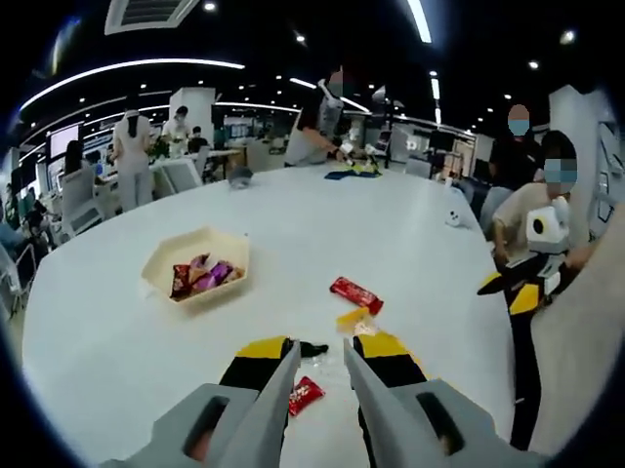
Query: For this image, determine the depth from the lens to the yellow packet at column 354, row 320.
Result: 9.9 inches
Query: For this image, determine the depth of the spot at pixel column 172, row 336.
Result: 8.0 inches
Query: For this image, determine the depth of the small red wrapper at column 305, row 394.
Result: 6.4 inches
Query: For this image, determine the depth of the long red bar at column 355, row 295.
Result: 11.7 inches
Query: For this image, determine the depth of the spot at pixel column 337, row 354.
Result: 8.6 inches
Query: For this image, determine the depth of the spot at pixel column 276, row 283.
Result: 13.0 inches
